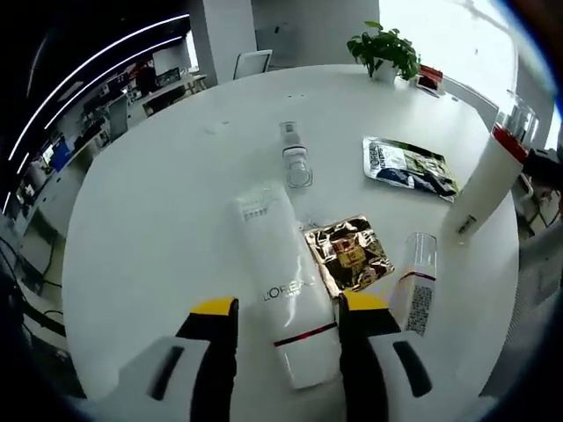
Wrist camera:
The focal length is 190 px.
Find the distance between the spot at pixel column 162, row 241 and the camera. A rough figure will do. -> roughly 0.17 m
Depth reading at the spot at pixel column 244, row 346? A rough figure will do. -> roughly 0.11 m
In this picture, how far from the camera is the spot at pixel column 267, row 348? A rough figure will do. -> roughly 0.11 m
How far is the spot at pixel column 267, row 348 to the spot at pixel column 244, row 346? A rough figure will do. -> roughly 0.02 m
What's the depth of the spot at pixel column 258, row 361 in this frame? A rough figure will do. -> roughly 0.10 m
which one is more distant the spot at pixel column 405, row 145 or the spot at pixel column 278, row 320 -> the spot at pixel column 405, row 145
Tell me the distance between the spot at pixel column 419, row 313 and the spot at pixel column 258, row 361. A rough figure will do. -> roughly 0.12 m
